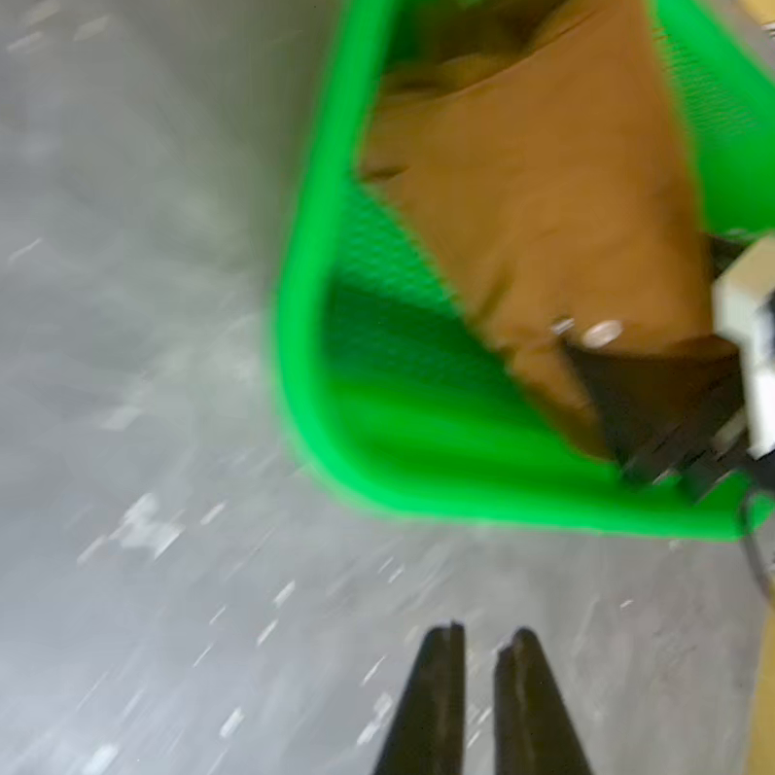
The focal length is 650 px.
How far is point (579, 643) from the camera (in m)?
0.46
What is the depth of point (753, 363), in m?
0.26
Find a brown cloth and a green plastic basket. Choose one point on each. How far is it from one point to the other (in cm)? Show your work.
Brown cloth: pixel (527, 161), depth: about 28.2 cm
Green plastic basket: pixel (410, 356), depth: about 35.8 cm
Difference in the image plane: about 10.2 cm
Depth difference = 35.8 - 28.2 = 7.6 cm
Total distance = sqrt(difference in the image plane^2 + depth difference^2) = sqrt(10.2^2 + 7.6^2) = 12.7 cm
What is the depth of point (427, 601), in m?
0.38
